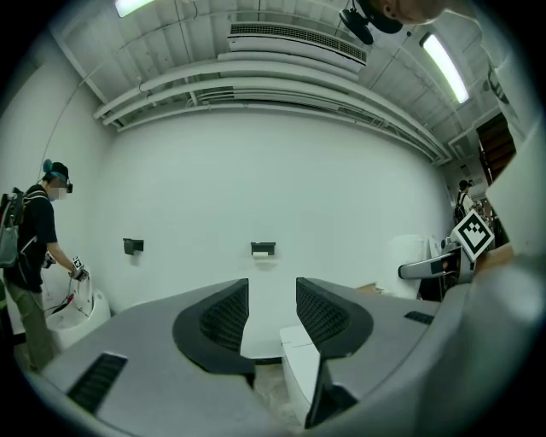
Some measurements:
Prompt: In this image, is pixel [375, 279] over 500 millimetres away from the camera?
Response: yes

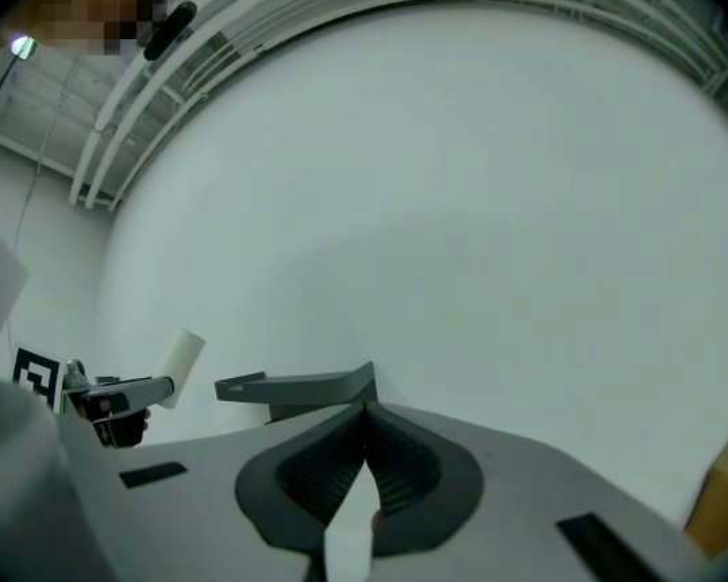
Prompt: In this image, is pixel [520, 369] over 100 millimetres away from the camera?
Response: yes

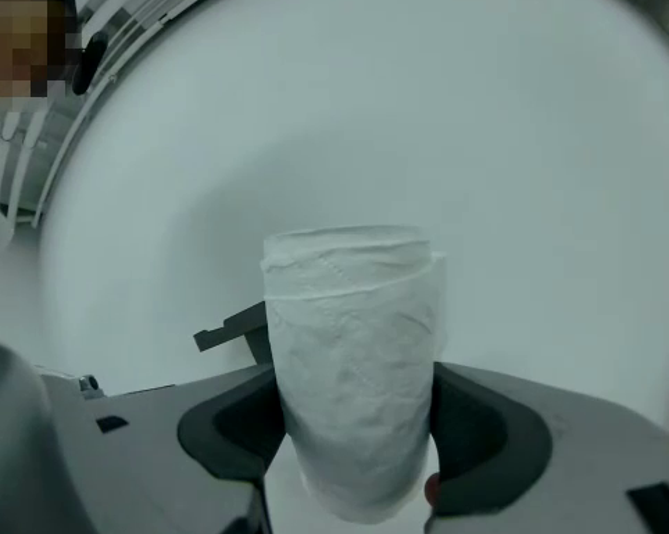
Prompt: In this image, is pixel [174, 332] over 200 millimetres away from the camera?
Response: yes

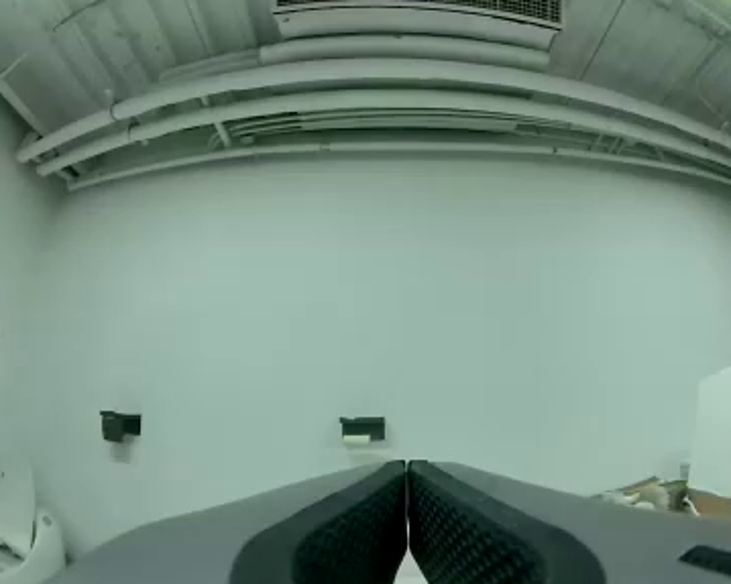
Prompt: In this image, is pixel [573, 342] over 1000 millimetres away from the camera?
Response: yes

